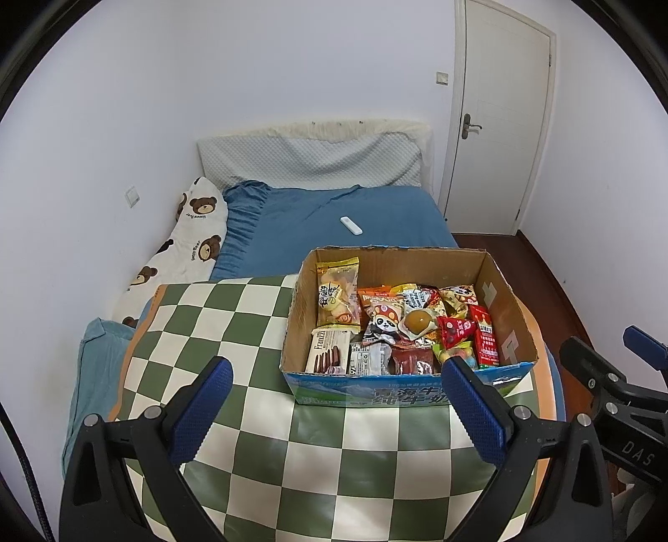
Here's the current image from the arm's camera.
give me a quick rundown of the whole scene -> A small white-walled room with a bed at the back and a table in front of it under a checked cover. An open cardboard box full of packaged snacks sits on the table. Black gripper arms with blue pads reach in from the bottom and right edges.
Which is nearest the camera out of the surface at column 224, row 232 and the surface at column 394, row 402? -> Of the surface at column 224, row 232 and the surface at column 394, row 402, the camera is closer to the surface at column 394, row 402.
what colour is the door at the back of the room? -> The door is white.
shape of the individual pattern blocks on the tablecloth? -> Squares
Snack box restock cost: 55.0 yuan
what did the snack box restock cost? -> 55.0 yuan
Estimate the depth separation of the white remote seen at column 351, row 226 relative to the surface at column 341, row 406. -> With the surface at column 341, row 406 set to zero depth, the white remote seen at column 351, row 226 sits at 920 mm.
